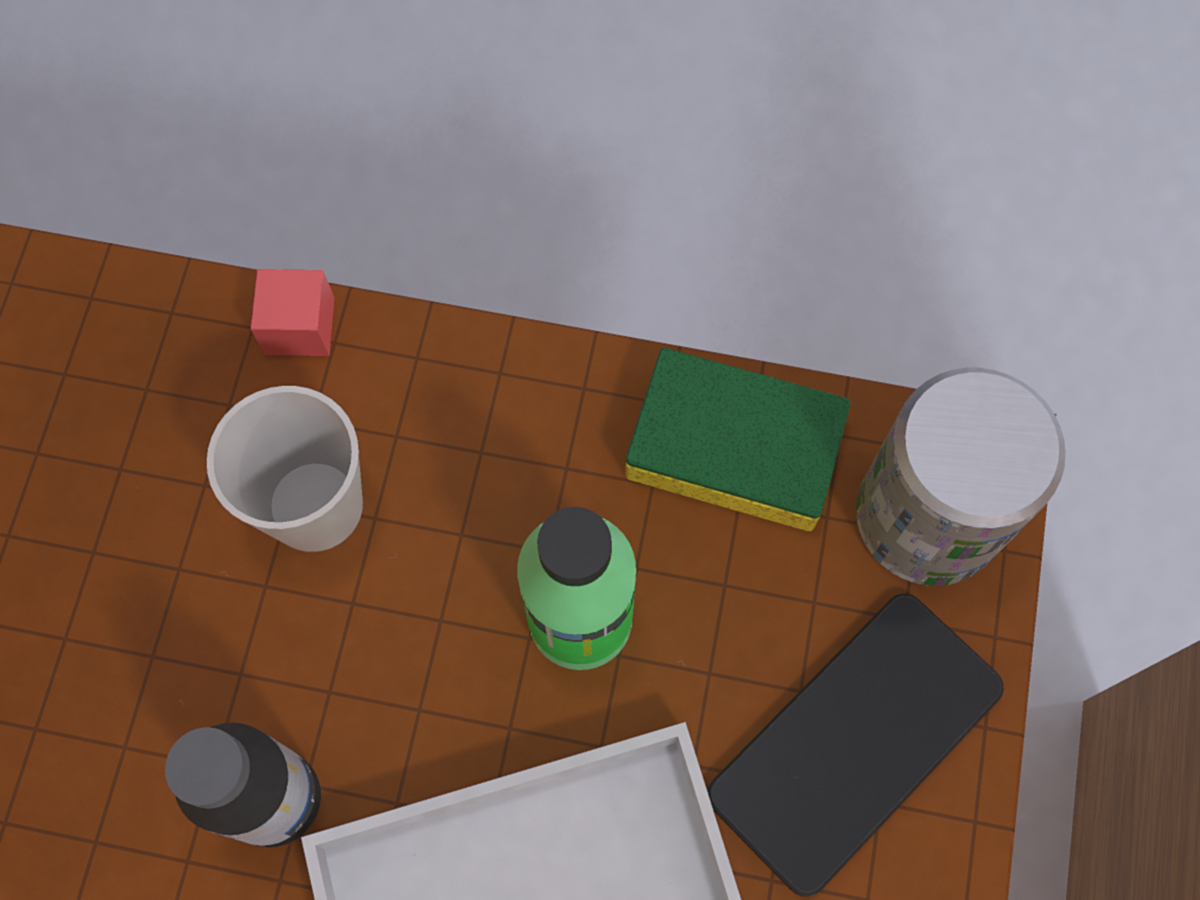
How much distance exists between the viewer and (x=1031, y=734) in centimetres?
136.8

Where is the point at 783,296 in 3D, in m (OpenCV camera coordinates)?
(0.196, -0.164, 1.523)

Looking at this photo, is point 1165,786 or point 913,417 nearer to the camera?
point 913,417

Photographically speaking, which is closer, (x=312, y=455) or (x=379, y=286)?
(x=312, y=455)

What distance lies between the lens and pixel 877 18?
1639mm

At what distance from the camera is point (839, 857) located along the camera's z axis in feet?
2.155

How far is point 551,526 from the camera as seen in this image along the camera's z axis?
1.883ft

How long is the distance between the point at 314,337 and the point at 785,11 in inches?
42.53

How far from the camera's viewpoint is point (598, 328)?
151.1cm

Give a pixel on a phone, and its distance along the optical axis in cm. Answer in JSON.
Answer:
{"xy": [854, 744], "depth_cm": 67.4}

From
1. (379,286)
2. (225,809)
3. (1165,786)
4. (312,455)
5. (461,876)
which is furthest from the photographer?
(379,286)

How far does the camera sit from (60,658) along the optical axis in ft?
2.288

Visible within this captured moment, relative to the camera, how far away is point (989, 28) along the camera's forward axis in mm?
1633

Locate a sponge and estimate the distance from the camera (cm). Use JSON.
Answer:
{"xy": [737, 439], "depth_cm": 70.3}

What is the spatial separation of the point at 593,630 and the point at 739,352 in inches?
36.14

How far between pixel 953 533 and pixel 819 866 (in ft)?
0.549

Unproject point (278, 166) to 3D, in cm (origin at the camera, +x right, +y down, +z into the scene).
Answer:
(-35.6, -31.4, 157.8)

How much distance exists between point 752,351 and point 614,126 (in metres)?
0.309

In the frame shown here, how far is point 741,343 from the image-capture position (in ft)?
4.937
